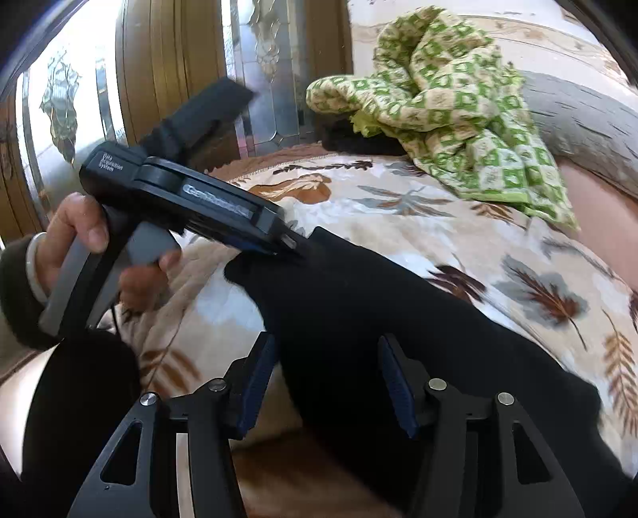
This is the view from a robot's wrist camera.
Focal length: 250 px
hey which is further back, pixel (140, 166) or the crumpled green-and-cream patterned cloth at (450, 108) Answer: The crumpled green-and-cream patterned cloth at (450, 108) is more distant.
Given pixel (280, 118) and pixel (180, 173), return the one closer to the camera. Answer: The closer one is pixel (180, 173).
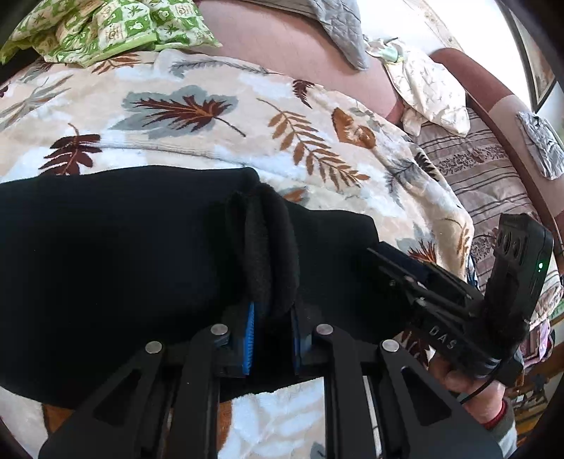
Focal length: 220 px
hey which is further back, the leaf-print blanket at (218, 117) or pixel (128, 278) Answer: The leaf-print blanket at (218, 117) is more distant.
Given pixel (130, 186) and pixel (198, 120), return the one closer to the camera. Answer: The closer one is pixel (130, 186).
